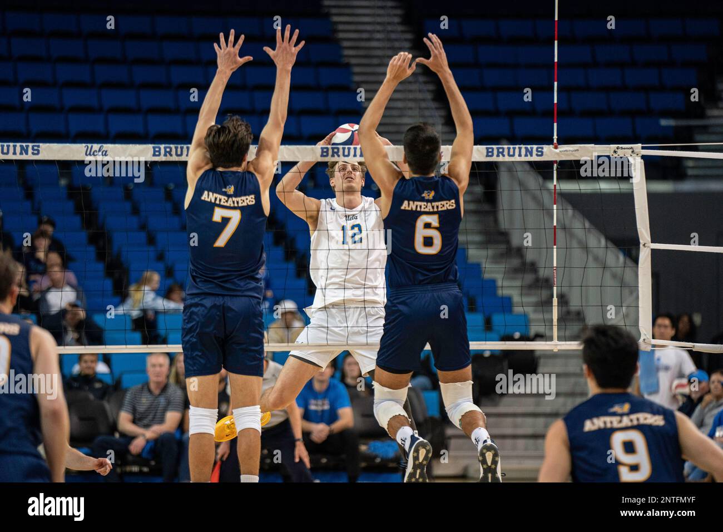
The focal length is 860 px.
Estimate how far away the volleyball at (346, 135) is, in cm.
752.3
